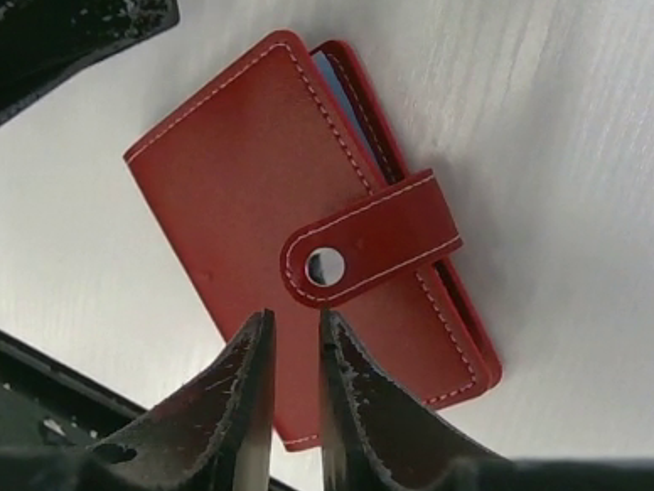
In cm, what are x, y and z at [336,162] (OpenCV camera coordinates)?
(0.2, -2.1, 16.6)

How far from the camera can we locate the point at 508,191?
16.8cm

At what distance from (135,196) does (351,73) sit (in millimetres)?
90

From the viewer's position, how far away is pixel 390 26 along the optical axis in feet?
0.55

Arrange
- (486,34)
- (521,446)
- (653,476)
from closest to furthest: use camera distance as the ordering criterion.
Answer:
(653,476), (486,34), (521,446)

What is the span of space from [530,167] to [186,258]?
102mm

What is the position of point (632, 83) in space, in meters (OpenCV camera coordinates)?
(0.069, -0.037, 0.149)

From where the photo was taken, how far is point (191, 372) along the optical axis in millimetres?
234

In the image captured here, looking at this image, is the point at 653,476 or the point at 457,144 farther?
the point at 457,144

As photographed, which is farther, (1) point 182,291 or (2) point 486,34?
(1) point 182,291

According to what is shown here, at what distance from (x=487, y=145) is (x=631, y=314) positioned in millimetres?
55

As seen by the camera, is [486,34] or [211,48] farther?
[211,48]

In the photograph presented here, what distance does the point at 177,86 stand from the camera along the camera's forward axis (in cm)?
20.0

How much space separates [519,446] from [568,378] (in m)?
0.03

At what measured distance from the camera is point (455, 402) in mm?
174

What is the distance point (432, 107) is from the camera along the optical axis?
17.0 cm

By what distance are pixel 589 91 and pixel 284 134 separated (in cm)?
7.4

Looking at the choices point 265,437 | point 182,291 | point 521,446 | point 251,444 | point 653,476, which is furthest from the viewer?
point 182,291

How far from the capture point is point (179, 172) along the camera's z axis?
18.9 cm

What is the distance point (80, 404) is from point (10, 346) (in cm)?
4.0

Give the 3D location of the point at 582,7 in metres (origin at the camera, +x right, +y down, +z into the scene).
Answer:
(0.058, -0.054, 0.149)

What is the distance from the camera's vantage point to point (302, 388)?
0.633 ft

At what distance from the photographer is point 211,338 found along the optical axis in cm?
22.5
